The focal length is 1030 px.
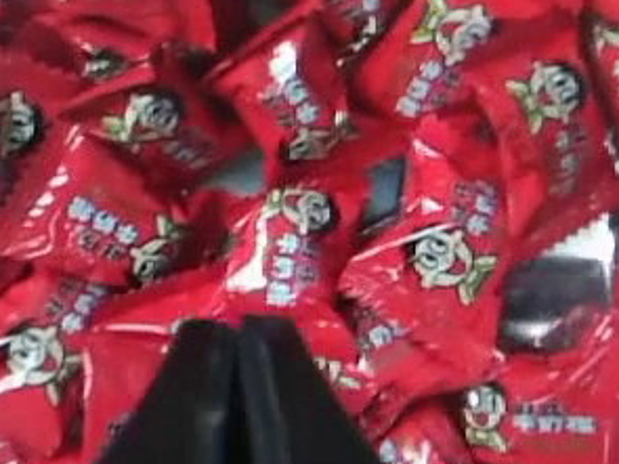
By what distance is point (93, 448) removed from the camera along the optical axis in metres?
0.196

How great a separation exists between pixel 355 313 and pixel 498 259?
29mm

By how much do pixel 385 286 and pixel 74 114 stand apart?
68 millimetres

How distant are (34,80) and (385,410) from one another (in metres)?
0.092

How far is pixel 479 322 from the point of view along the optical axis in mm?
203

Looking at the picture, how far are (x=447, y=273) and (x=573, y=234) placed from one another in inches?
1.04

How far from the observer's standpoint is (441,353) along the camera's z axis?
204mm

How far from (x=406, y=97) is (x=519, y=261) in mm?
38

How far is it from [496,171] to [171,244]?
6.6cm

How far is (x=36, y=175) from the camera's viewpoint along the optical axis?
0.649 ft

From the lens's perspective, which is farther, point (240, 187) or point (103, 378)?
point (240, 187)

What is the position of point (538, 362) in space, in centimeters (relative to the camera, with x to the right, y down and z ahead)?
(4.4, 2.4, 20.7)

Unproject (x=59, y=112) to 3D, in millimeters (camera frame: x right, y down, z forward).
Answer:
(-49, -23, 198)

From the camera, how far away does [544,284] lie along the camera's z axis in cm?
21.4

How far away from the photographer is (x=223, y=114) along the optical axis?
205 mm

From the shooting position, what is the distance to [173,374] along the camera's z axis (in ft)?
0.330

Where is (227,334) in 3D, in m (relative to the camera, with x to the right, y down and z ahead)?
(-0.009, 0.011, 0.110)

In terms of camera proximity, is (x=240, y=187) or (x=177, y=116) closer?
(x=177, y=116)

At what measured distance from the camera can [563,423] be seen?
7.77 inches

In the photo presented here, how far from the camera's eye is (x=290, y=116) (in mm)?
198
